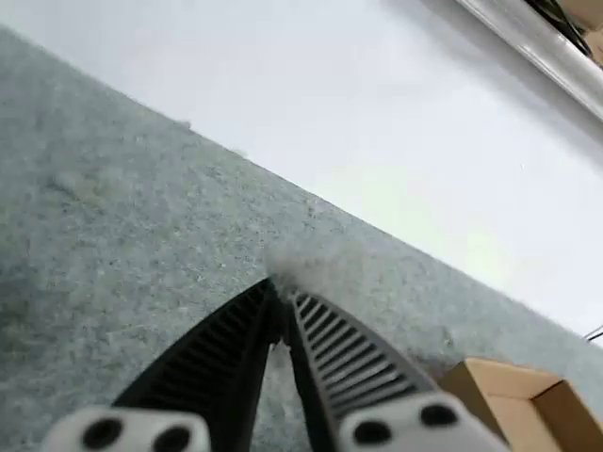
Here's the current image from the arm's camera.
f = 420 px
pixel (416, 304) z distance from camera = 17 inches
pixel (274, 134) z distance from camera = 17 inches
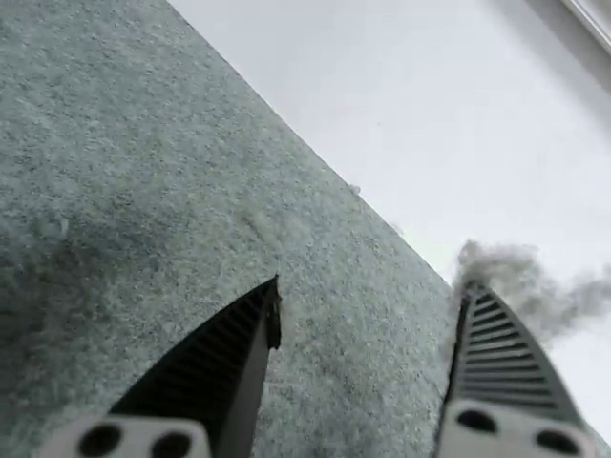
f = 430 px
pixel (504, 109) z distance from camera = 15 inches
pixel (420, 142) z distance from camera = 16 inches
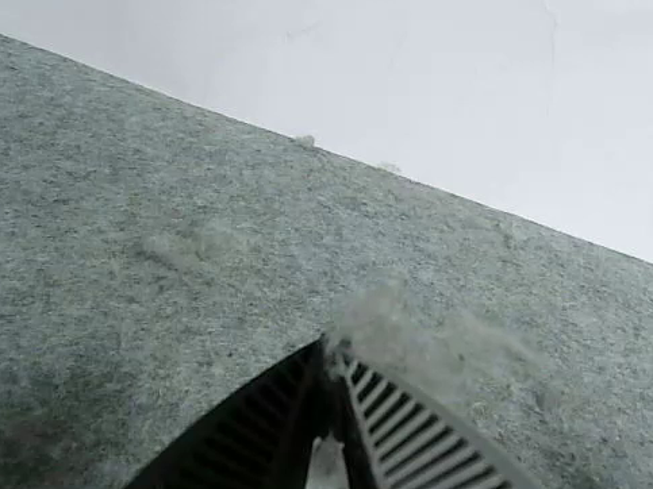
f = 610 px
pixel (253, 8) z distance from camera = 15 inches
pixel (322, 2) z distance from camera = 15 inches
